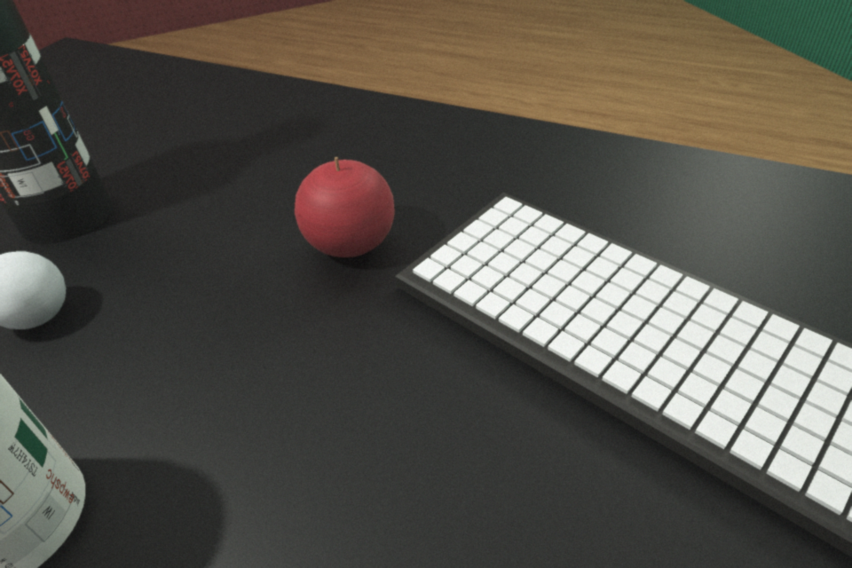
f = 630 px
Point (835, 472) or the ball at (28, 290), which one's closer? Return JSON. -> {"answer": "point (835, 472)"}
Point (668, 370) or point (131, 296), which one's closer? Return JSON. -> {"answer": "point (668, 370)"}
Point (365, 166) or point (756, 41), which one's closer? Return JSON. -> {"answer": "point (365, 166)"}
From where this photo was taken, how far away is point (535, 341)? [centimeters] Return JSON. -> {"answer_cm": 39.4}
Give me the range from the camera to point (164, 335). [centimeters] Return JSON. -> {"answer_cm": 43.6}
